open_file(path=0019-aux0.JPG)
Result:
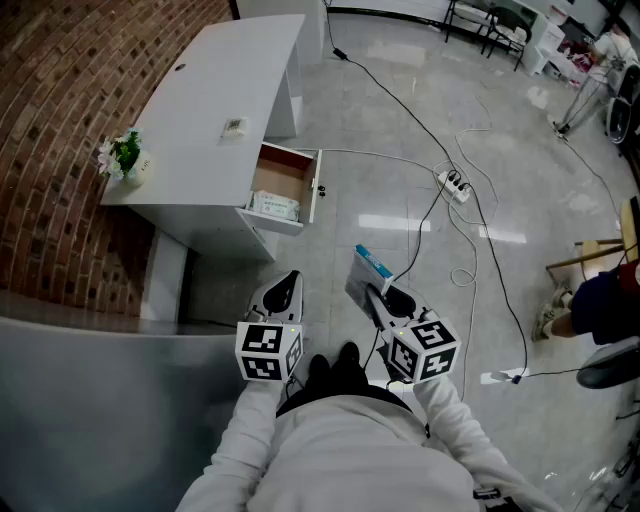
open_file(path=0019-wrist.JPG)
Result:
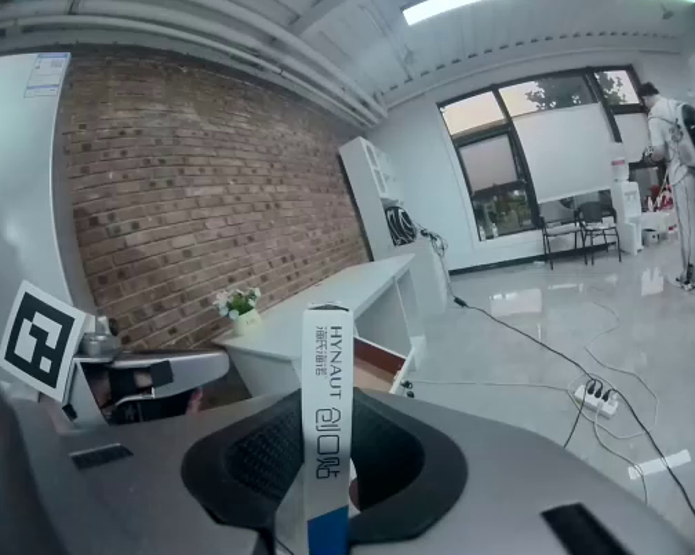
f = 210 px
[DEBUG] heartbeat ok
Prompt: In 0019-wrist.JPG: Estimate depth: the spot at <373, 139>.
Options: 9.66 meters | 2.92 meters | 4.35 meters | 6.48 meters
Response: 2.92 meters

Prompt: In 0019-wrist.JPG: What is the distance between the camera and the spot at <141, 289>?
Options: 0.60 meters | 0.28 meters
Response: 0.60 meters

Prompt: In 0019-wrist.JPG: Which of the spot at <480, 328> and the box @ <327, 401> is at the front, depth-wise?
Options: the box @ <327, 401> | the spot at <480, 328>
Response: the box @ <327, 401>

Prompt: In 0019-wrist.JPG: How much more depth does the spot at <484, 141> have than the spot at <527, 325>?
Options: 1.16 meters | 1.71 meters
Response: 1.16 meters

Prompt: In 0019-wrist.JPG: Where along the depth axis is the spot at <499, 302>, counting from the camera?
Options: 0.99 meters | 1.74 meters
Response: 1.74 meters

